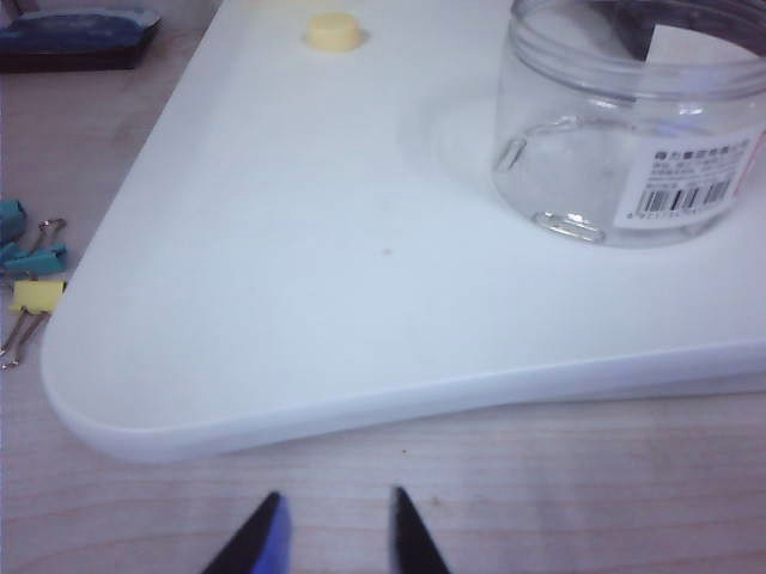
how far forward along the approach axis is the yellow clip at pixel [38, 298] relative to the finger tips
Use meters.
0.171 m
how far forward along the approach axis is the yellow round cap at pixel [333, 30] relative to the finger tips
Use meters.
0.303 m
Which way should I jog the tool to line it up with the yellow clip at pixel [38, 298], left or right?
Left
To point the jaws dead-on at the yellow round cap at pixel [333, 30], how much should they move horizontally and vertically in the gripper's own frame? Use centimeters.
Left by 3.0 cm / up by 5.6 cm
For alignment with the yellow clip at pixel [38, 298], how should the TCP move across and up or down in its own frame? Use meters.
Left by 0.170 m / down by 0.058 m
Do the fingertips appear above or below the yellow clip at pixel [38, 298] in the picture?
Below
